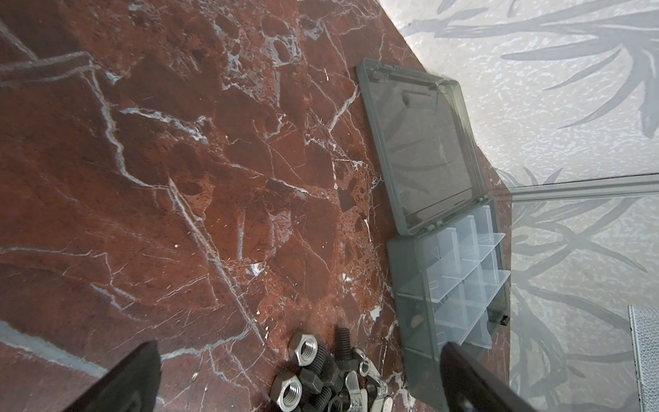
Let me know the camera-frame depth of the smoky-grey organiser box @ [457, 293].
37.1 centimetres.

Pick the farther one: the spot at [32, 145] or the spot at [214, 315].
The spot at [214, 315].

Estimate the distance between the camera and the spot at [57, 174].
13.7 centimetres.

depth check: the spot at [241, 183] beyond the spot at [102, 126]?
Yes.

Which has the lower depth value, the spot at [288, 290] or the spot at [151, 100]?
The spot at [151, 100].

